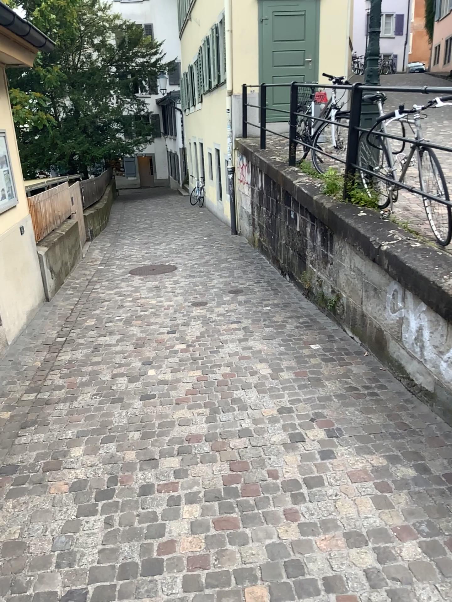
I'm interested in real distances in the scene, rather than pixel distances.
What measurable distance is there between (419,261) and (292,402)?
3.91 feet

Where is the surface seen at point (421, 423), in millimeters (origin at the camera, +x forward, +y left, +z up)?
(2895, -1135, -746)

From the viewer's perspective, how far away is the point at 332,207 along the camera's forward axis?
4.27m

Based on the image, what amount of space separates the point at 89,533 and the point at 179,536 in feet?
1.31

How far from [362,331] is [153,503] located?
2.33 meters

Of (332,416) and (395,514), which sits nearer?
(395,514)

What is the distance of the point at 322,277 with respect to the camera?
4844 mm

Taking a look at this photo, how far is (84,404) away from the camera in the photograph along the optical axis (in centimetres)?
337

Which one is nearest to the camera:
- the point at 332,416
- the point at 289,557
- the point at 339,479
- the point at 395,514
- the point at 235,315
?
the point at 289,557

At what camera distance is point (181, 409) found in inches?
128

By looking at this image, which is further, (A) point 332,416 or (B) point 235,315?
(B) point 235,315

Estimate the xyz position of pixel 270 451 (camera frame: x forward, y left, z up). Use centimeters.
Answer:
(272, -25, -85)

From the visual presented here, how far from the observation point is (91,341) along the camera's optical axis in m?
4.55

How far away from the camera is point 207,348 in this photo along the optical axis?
13.9 ft

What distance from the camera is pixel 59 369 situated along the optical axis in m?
3.99

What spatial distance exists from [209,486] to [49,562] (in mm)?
779

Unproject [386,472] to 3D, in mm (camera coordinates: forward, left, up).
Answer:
(2482, -798, -884)

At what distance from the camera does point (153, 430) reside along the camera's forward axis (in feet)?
9.88

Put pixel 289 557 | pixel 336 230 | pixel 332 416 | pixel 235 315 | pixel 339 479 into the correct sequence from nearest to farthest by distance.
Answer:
pixel 289 557 < pixel 339 479 < pixel 332 416 < pixel 336 230 < pixel 235 315

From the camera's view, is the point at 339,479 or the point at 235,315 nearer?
the point at 339,479

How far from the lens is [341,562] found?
6.42ft

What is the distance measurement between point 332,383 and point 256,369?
1.96 ft

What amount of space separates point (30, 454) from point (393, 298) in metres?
2.48
